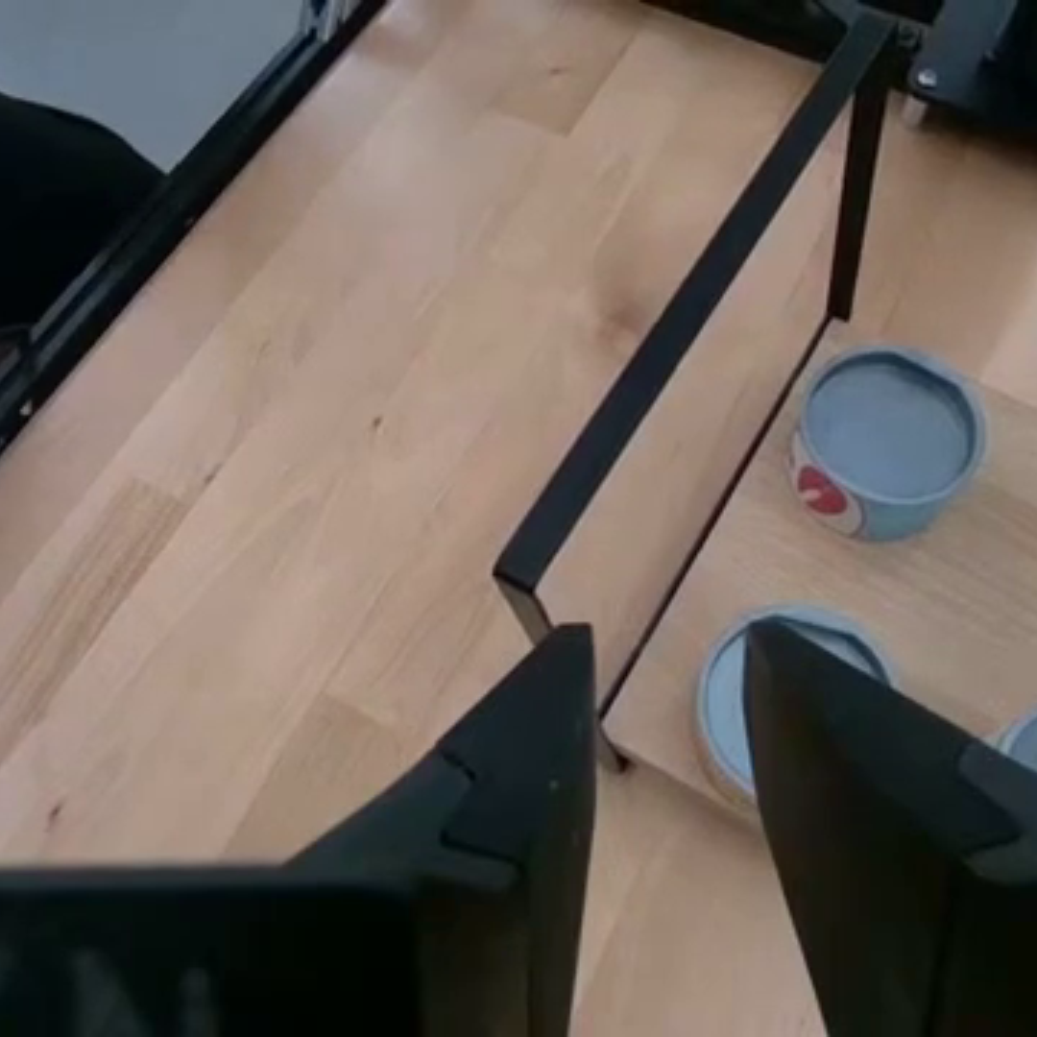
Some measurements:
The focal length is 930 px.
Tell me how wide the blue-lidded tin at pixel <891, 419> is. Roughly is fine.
About 62 millimeters.
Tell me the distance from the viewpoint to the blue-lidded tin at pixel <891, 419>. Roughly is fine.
332 millimeters, roughly.
